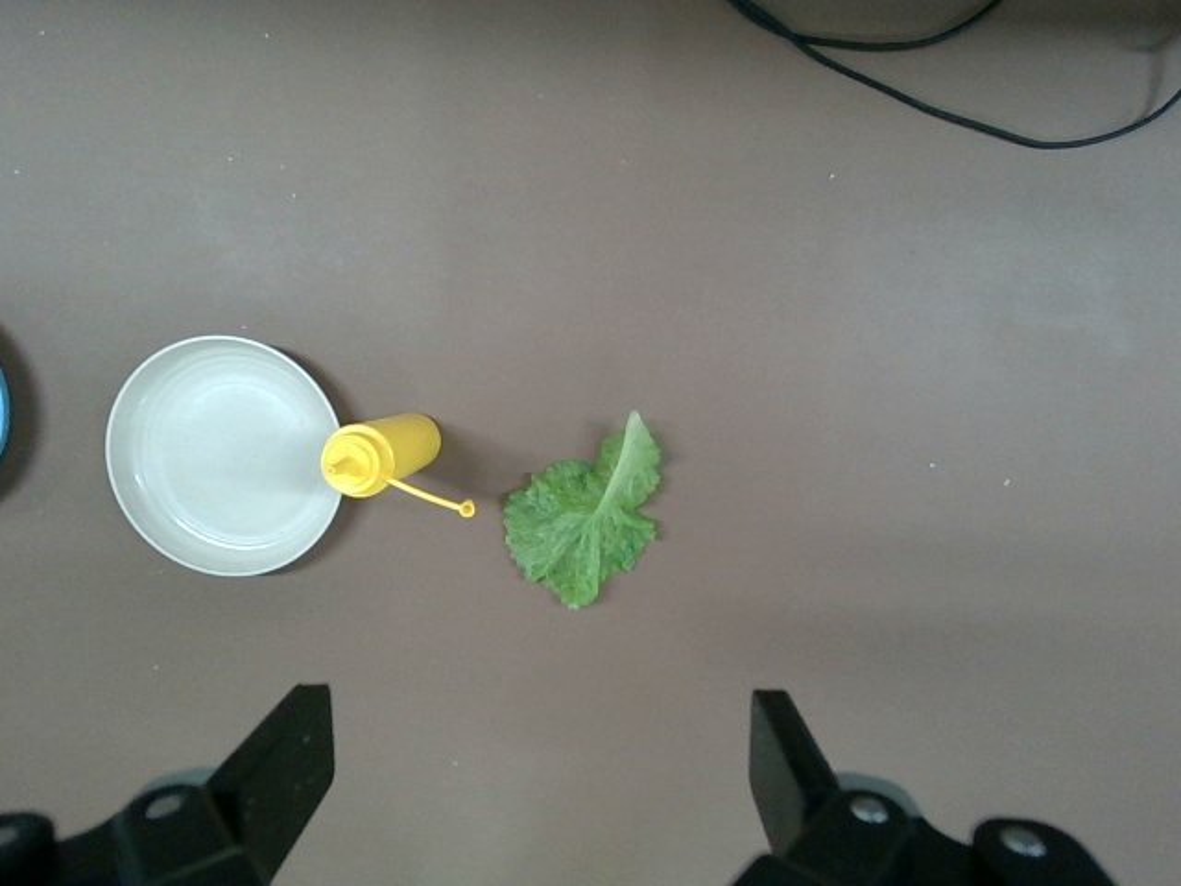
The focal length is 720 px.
With x increasing to the right across the image, is the x-coordinate of the green lettuce leaf greater than that of the yellow squeeze bottle at (381,454)? Format: JSON
Answer:
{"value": "yes"}
If the green lettuce leaf were nudged slightly rightward in the image, would it get farther sideways from the yellow squeeze bottle at (381,454)? Format: JSON
Answer:
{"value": "yes"}
